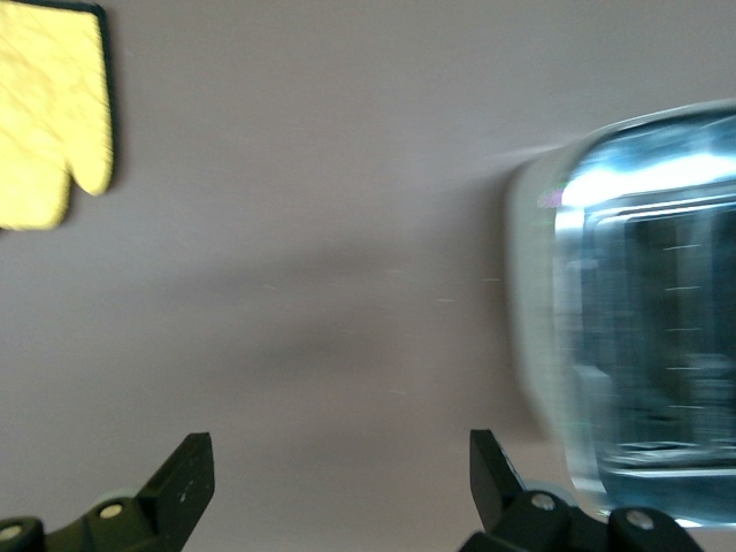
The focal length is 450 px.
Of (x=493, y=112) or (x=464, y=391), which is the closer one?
(x=493, y=112)

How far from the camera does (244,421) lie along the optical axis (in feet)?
1.61

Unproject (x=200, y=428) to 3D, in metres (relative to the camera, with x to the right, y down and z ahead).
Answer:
(-0.191, 0.170, 0.499)

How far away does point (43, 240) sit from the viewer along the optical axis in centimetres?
48.7

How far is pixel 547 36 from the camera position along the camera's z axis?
0.40 meters

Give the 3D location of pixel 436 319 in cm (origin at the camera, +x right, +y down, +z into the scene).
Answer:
(6.6, 4.1, 44.8)

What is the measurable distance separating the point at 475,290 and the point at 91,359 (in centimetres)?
43.3

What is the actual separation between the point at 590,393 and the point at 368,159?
28.2 centimetres

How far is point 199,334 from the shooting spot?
18.94 inches

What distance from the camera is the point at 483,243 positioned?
1.413 ft

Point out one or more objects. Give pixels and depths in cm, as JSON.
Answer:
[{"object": "toaster", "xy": [644, 323], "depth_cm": 25.8}, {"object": "mitt", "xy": [52, 109], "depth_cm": 44.5}]

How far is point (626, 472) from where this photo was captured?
0.881ft

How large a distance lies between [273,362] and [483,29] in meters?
0.39

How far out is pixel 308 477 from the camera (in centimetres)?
49.2

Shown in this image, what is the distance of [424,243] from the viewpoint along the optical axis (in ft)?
1.44

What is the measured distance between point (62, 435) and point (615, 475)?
57.7 cm

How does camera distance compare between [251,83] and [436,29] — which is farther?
[251,83]

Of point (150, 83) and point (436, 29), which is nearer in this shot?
point (436, 29)
